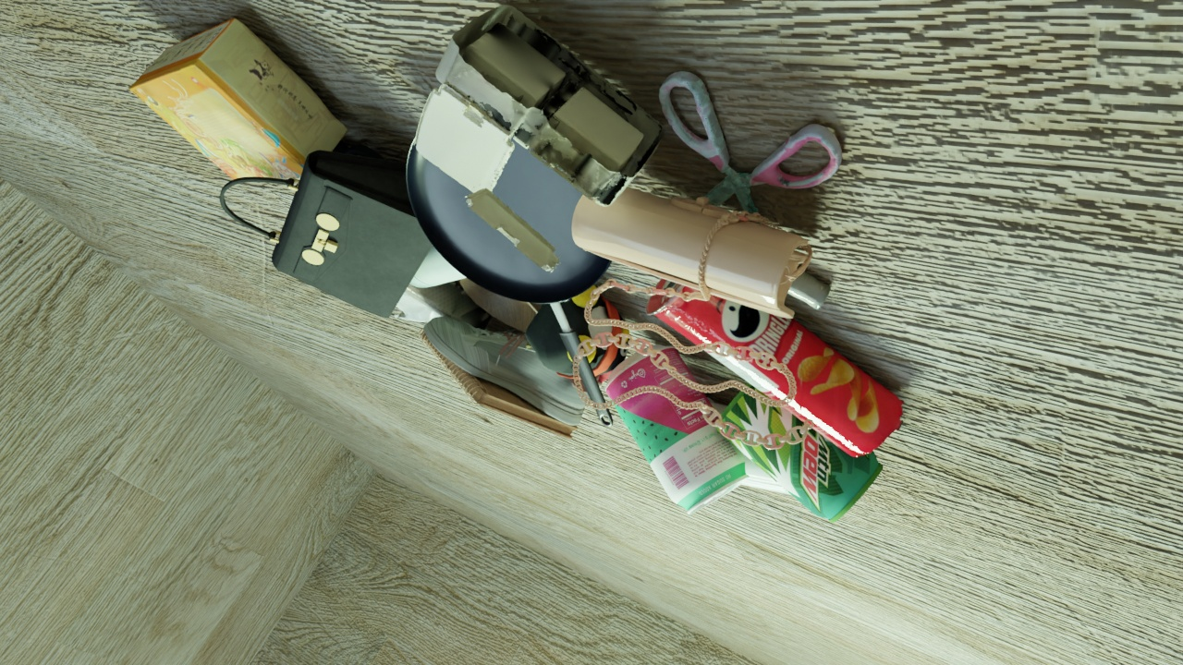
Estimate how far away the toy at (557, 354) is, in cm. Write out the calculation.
Edge pixels: (524, 331), (616, 331)
Physical size across the line of sight ≈ 9.8 cm
Size in the image = 616 - 524 = 92 px
Focal length ≈ 850 px
Distance from the camera = focal length · physical size / size in the image = 850 · 9.8 / 92 = 90.5 cm
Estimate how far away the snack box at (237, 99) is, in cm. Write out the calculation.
Edge pixels: (163, 50), (299, 177)
Physical size across the line of sight ≈ 18.9 cm
Size in the image = √((299 - 163)² + (177 - 50)²) = 186 px
Distance from the camera = focal length · physical size / size in the image = 850 · 18.9 / 186 = 86.4 cm
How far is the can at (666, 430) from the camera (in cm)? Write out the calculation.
Edge pixels: (631, 354), (718, 498)
Physical size across the line of sight ≈ 17.5 cm
Size in the image = √((718 - 631)² + (498 - 354)²) = 168 px
Distance from the camera = focal length · physical size / size in the image = 850 · 17.5 / 168 = 88.5 cm
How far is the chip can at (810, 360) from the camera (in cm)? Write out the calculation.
Edge pixels: (656, 295), (875, 448)
Physical size across the line of sight ≈ 23.1 cm
Size in the image = √((875 - 656)² + (448 - 295)²) = 267 px
Distance from the camera = focal length · physical size / size in the image = 850 · 23.1 / 267 = 73.5 cm
